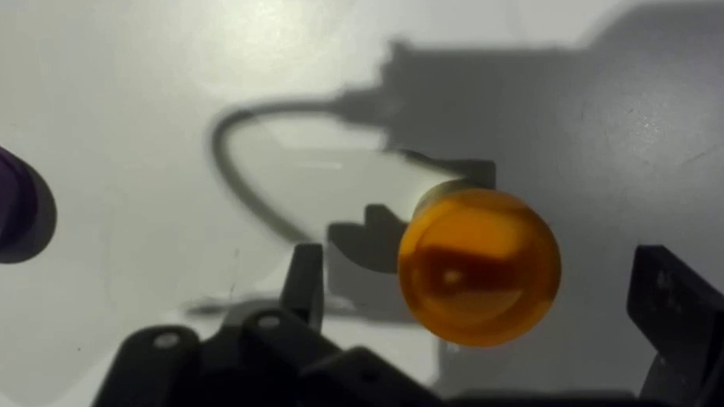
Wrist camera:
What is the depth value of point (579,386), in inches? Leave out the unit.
9.7
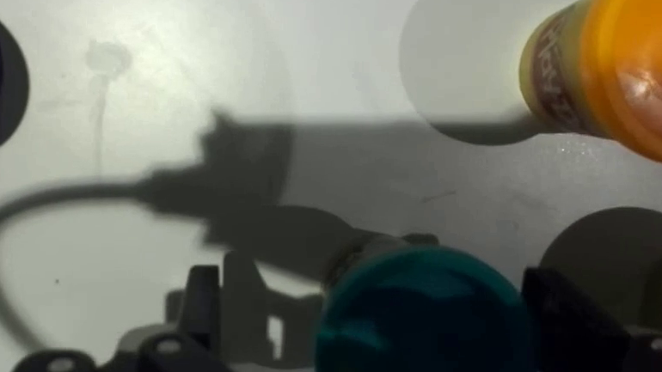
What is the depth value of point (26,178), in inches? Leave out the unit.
7.1
